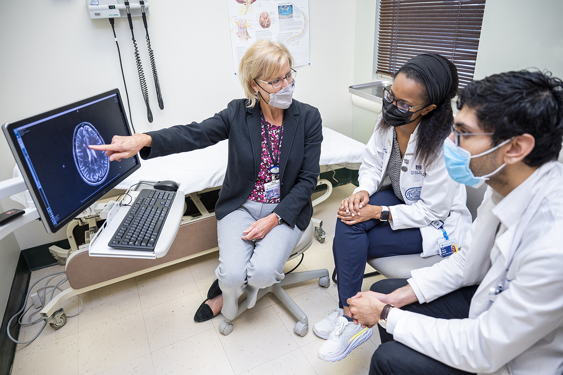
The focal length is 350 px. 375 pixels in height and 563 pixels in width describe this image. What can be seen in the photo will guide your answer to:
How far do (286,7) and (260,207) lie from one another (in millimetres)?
1600

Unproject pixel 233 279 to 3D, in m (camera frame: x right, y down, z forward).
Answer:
(-0.21, 0.41, 1.55)

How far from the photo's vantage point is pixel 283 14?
2.53 metres

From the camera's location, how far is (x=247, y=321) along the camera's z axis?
183 centimetres

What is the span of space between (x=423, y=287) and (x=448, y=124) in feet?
2.21

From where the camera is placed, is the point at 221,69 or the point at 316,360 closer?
the point at 316,360

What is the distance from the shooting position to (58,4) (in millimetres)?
1970

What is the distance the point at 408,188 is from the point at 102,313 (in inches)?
68.6

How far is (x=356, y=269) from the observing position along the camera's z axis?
1.50 m

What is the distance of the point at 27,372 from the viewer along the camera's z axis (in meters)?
1.61

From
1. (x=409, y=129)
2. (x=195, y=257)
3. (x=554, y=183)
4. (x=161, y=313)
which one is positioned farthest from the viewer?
(x=195, y=257)

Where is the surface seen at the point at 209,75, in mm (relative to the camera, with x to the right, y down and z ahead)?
(-508, -793, 2475)

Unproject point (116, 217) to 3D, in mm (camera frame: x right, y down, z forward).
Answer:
(-659, 118, 1394)

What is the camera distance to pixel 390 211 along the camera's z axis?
1.53 meters

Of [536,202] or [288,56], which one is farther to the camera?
[288,56]

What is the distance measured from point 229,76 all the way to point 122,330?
1770mm

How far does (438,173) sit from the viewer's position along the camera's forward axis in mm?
1423

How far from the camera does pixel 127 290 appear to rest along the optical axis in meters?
2.09

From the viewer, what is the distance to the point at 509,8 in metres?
1.62

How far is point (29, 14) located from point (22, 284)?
157 cm

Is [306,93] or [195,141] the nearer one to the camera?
[195,141]

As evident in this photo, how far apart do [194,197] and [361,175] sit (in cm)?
113

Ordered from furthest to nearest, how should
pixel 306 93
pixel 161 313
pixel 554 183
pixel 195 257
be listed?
pixel 306 93 → pixel 195 257 → pixel 161 313 → pixel 554 183
